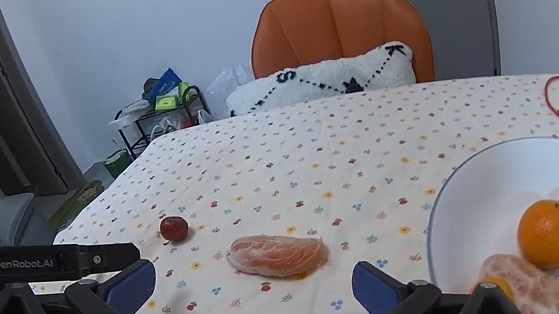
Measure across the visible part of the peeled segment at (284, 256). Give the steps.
Physical size ~ 7.2 cm
Edge pixels: (227, 254), (326, 258)
Size in pixels = sqrt((326 - 227)**2 + (258 - 254)**2) = 99 px
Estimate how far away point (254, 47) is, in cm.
80.3
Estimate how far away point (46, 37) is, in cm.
200.9
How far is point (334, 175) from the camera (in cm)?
29.5
